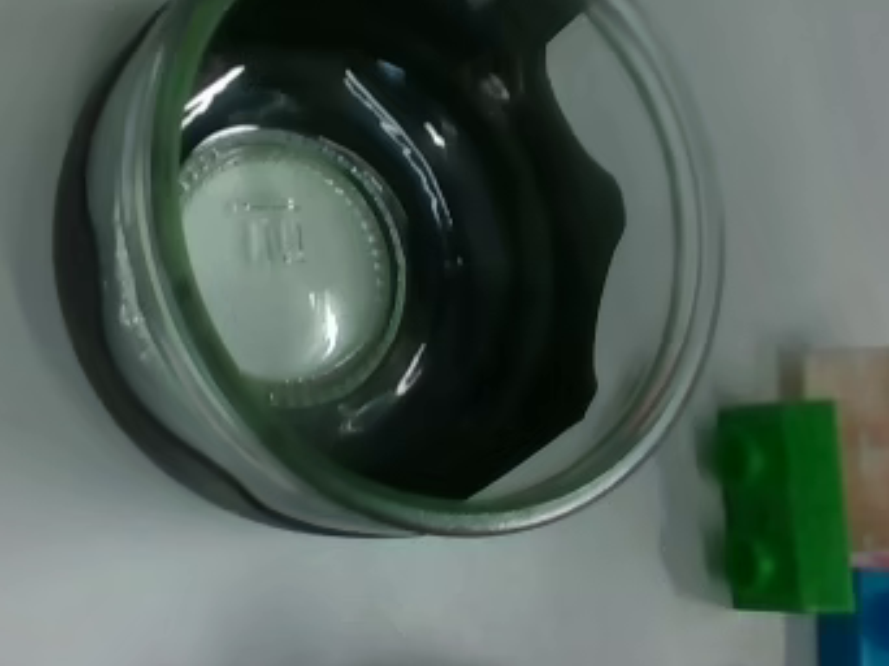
the green block at (773, 451) span (centimetres) = 3.0
depth reading for the green block at (773, 451) (centimetres) = 23.7
